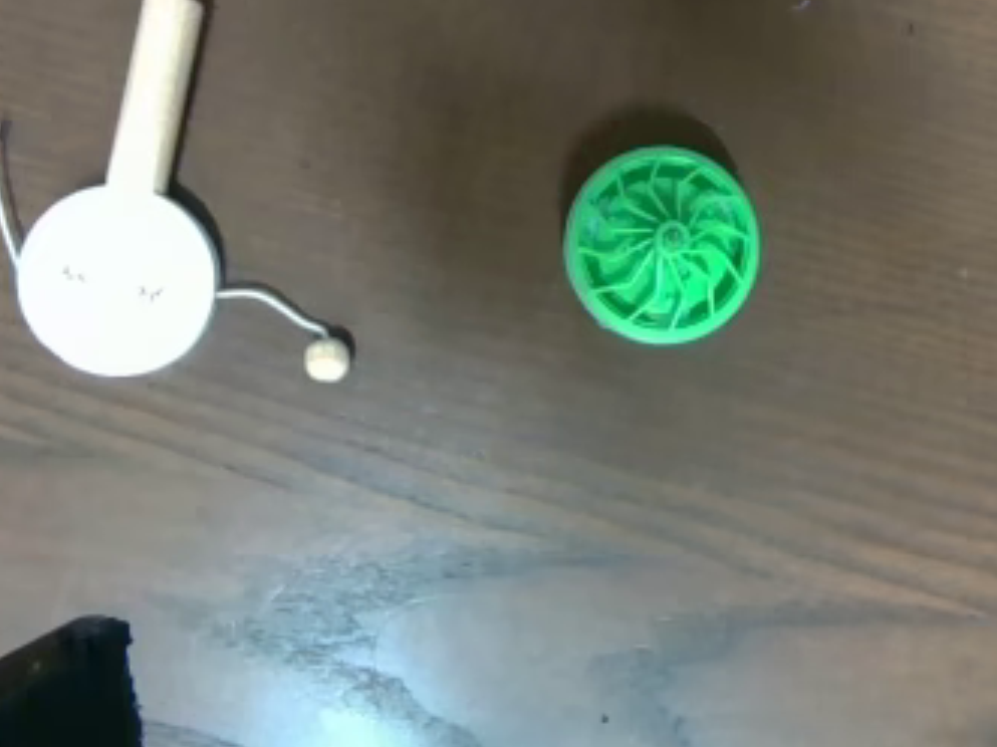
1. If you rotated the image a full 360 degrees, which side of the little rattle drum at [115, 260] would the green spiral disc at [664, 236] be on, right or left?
Right
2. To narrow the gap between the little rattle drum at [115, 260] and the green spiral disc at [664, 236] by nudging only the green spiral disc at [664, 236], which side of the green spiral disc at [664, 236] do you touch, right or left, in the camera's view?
Right
